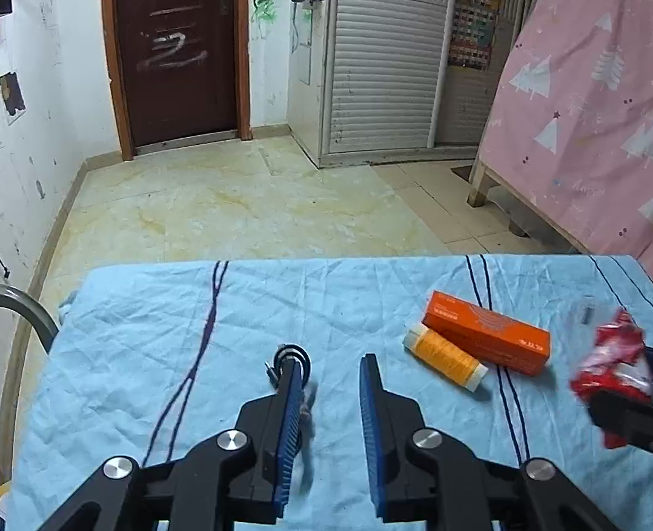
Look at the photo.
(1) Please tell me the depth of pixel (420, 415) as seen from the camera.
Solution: The camera is 9.2 centimetres from pixel (420, 415).
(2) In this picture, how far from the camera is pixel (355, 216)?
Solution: About 173.9 centimetres from the camera.
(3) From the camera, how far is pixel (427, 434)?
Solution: About 7.9 centimetres.
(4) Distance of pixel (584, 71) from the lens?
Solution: Its depth is about 110.7 centimetres.
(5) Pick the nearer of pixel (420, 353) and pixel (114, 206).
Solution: Closer: pixel (420, 353)
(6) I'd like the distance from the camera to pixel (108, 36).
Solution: 163.2 centimetres from the camera.
